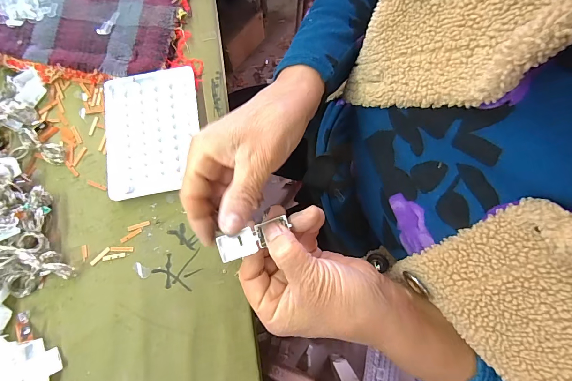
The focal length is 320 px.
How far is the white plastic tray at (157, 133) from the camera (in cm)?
32.9
